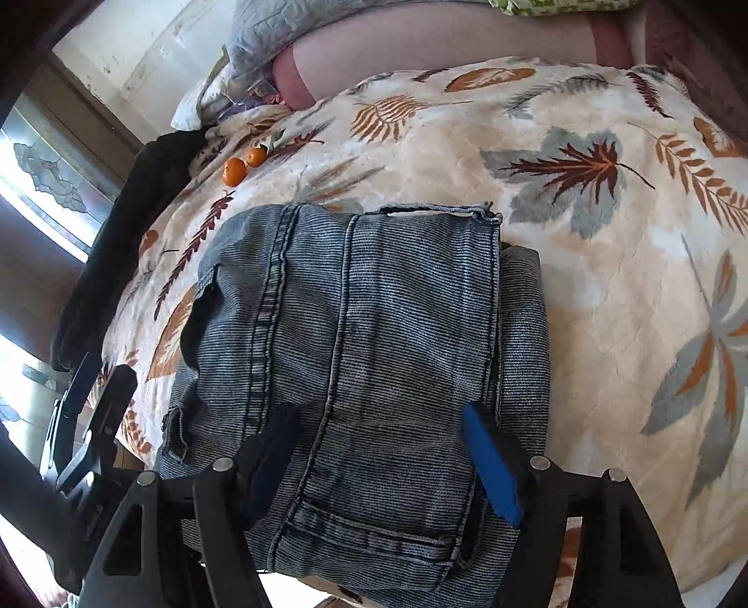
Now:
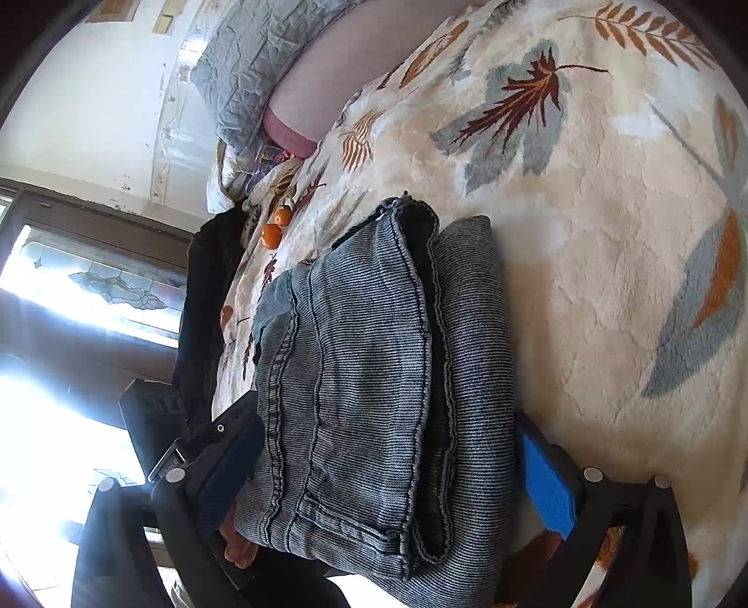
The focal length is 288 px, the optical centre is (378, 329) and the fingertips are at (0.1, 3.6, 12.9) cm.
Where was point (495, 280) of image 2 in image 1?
[544, 315]
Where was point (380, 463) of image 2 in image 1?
[426, 467]
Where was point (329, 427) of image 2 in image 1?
[347, 422]
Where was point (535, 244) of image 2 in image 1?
[573, 294]
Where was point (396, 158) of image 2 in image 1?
[439, 154]
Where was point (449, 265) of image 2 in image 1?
[512, 288]
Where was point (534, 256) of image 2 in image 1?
[570, 303]
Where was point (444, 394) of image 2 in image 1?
[494, 407]
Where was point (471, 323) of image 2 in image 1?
[528, 350]
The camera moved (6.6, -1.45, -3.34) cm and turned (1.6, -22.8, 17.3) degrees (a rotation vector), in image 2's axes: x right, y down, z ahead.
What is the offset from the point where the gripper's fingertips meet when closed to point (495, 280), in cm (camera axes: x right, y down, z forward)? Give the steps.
In image 1: (544, 315)
Lens distortion: too large to triangulate
Depth ≈ 11.7 cm
Right of the camera ≈ 5.1 cm
Down from the camera ≈ -2.1 cm
Offset = (right, down, depth) - fingertips = (5.1, -2.1, 11.7) - (0.1, 3.6, 12.9) = (5.0, -5.7, -1.2) cm
Between the fingers? no
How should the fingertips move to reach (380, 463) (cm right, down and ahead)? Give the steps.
In image 1: (426, 467)
Lens distortion: small
With the camera's turn undone = (426, 467) rotated by (-1.6, 22.8, -17.3) degrees = (613, 461)
Shift in x = 613 - 380 = 233 px
Pixels from centre = 613 - 378 = 235 px
Depth = (focal length * move right - pixels from centre * move ahead) / shift = (288 * 6.6 - 235 * (-3.34)) / 233 = (1900.8 - (-784.9)) / 233 = 2685.7 / 233 = 11.5 cm
Right of the camera ≈ 0.1 cm
Down from the camera ≈ 5.8 cm
Offset = (right, down, depth) - fingertips = (0.1, 5.8, 11.5) - (0.1, 3.6, 12.9) = (0.0, 2.2, -1.4) cm
Between the fingers? maybe
